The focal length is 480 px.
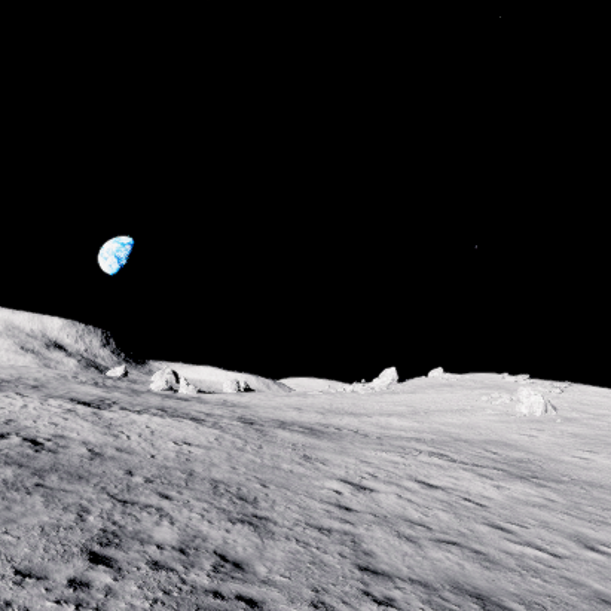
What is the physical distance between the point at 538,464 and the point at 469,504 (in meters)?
11.7

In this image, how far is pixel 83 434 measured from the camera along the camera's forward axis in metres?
17.9

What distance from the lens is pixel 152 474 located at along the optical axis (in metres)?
13.1

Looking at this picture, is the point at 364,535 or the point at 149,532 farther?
the point at 364,535

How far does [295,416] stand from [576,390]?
32527mm

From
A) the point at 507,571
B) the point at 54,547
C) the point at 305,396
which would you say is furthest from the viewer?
the point at 305,396

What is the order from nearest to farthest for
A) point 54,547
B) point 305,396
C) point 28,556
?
1. point 28,556
2. point 54,547
3. point 305,396

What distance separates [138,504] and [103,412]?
17243mm

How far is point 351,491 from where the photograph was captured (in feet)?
47.9

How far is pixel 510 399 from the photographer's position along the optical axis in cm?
4967

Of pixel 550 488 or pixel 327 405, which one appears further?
pixel 327 405

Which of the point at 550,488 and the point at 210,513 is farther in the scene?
the point at 550,488

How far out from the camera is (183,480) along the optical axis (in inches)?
511

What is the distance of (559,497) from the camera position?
1743 centimetres

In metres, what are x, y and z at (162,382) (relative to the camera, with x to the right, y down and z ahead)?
(-18.67, 10.10, 63.20)

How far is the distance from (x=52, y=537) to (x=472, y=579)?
23.3 feet

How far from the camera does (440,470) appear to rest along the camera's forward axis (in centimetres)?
2015

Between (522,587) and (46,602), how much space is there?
759 cm

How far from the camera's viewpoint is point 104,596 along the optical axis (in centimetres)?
603

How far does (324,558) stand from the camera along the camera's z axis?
28.6ft

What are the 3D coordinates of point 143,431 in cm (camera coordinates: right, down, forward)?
(-688, 536, 2066)

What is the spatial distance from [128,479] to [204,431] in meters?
11.1

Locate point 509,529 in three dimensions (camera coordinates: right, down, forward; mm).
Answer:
(5175, 5683, 12535)
